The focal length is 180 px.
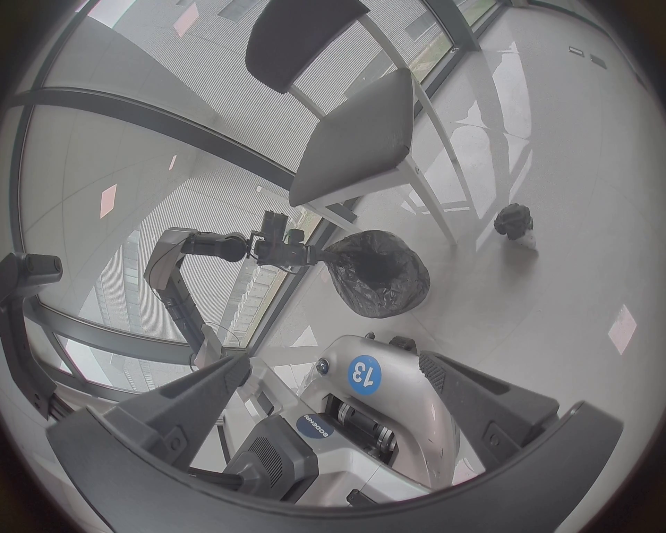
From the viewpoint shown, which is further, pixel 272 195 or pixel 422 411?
pixel 272 195

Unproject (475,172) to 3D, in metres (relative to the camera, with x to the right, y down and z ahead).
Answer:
(0.531, -0.351, 0.497)

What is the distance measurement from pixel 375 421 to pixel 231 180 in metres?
1.012

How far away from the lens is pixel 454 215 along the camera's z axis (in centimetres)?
54.2

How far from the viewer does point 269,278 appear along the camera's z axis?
111.4cm

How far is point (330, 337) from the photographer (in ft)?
2.751

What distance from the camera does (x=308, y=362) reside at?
0.908 m

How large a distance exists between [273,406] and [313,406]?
146 millimetres

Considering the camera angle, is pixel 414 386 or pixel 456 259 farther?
pixel 456 259

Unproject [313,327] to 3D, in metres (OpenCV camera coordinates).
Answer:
(-0.099, 0.325, 0.945)

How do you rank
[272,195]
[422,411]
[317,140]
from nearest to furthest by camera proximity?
[422,411], [317,140], [272,195]

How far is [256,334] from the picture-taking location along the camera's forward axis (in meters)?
1.290

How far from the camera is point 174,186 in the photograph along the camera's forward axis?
586 millimetres

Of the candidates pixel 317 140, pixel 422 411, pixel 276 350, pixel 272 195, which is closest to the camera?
pixel 422 411

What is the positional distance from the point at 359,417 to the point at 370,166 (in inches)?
23.49

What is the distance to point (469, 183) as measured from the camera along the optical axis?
0.512 m

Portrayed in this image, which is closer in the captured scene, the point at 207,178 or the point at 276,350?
the point at 207,178

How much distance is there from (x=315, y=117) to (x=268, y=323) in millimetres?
1297

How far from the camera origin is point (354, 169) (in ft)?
1.018

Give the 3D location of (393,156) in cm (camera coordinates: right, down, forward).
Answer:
(10.0, -17.9, 25.1)

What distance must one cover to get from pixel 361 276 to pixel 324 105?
2.590 ft

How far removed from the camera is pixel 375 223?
804 mm

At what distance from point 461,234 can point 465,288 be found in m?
0.182
